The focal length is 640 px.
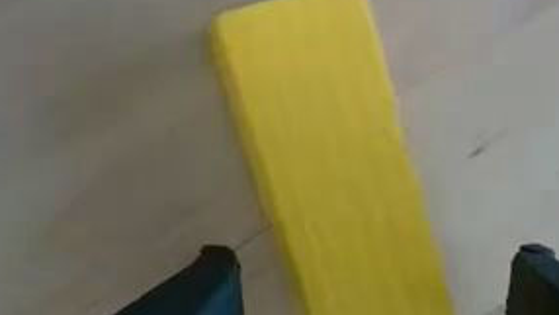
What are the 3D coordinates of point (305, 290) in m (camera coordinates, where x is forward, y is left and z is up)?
(0.099, -0.004, -0.021)

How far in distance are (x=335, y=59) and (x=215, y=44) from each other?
1.9 centimetres

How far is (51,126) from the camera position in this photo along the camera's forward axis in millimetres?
99

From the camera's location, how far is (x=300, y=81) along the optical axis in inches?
3.86

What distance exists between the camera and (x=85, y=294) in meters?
0.101

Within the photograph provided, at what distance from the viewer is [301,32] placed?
0.098 metres

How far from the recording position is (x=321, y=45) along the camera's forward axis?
0.325 feet

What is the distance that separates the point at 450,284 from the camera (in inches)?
4.67

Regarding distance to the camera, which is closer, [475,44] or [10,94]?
[10,94]

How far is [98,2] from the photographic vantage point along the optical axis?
0.327 feet

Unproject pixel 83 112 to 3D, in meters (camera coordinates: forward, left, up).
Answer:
(0.100, 0.030, 0.007)

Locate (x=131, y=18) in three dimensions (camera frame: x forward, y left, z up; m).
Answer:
(0.101, 0.023, 0.022)

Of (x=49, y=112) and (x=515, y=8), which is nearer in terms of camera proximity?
(x=49, y=112)

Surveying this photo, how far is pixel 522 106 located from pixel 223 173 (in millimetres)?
60

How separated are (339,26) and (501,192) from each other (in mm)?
48

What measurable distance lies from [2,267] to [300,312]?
46 mm

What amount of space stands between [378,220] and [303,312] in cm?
1.9

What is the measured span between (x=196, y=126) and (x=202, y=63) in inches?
0.40

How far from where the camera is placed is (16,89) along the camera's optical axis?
0.097 meters

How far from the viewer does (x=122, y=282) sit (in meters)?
0.102
